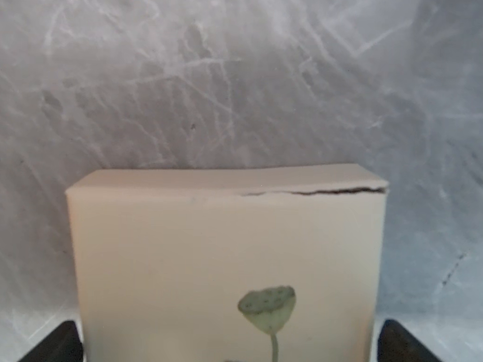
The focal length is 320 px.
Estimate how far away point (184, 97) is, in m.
0.104
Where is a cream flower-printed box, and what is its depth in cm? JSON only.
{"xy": [227, 265], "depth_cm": 8.8}
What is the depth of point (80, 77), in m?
0.103
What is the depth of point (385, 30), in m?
0.101
